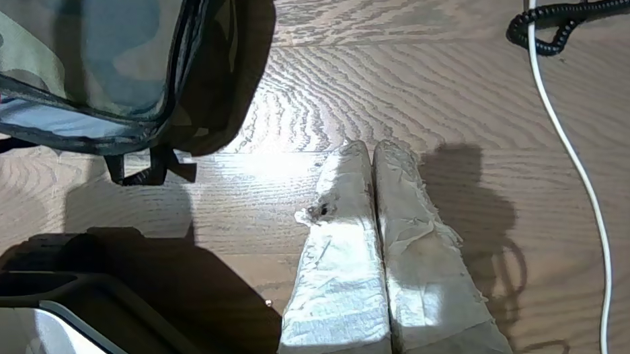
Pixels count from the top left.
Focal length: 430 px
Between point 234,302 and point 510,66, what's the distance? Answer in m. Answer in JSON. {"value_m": 0.465}
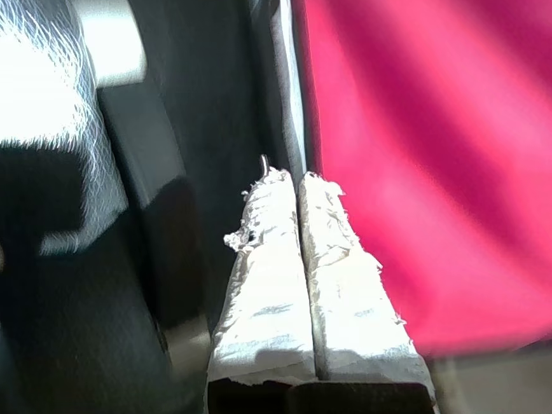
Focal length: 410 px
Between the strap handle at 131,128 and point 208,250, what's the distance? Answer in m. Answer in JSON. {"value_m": 0.088}
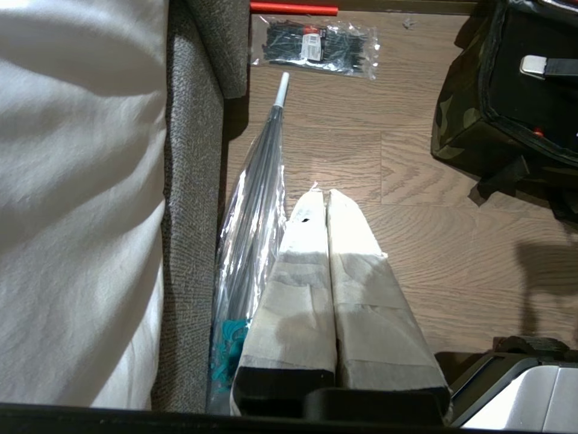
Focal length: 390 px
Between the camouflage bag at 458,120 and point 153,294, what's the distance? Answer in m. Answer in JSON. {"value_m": 0.515}
